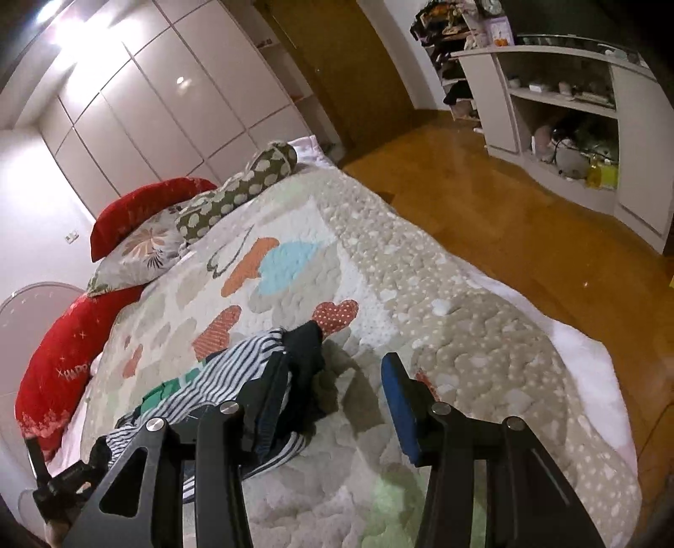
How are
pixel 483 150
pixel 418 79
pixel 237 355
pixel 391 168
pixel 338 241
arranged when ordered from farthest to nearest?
pixel 418 79 → pixel 391 168 → pixel 483 150 → pixel 338 241 → pixel 237 355

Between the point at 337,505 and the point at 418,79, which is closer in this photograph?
the point at 337,505

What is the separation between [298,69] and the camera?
1846 mm

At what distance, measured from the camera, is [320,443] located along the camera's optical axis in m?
0.151

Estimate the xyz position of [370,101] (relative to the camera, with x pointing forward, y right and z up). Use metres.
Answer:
(2.187, 0.402, 1.997)

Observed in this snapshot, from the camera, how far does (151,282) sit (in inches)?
28.40

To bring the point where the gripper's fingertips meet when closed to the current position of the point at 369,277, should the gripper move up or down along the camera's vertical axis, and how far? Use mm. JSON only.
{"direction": "up", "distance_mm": 49}

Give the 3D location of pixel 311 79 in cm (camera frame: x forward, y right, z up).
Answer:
(193.6, -21.2, 210.0)

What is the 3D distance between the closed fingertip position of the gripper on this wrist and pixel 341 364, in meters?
0.063

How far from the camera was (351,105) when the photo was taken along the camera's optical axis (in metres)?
2.185

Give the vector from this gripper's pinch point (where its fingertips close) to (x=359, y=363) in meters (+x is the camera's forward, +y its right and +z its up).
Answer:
(0.053, 0.018, -0.017)

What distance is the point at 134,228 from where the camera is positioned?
2.403 ft

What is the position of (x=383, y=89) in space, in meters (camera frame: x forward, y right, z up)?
(2.127, 0.543, 2.146)

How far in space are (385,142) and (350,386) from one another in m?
2.463

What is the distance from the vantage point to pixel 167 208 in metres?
0.827

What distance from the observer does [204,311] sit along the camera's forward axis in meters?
0.360

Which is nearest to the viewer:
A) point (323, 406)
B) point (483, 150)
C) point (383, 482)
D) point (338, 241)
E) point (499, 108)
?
point (383, 482)

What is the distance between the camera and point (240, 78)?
141.3 centimetres

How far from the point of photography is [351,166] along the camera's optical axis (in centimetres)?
202.2

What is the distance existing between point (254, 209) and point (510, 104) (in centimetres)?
125.9

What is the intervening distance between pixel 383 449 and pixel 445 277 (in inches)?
5.78

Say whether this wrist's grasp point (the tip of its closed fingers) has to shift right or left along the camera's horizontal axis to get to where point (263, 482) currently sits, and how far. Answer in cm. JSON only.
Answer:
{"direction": "left", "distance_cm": 5.1}

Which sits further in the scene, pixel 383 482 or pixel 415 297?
pixel 415 297

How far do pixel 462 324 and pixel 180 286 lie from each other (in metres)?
0.533

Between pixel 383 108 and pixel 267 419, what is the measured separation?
118.49 inches

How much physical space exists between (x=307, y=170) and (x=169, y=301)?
1.660 feet

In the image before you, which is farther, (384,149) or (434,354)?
(384,149)
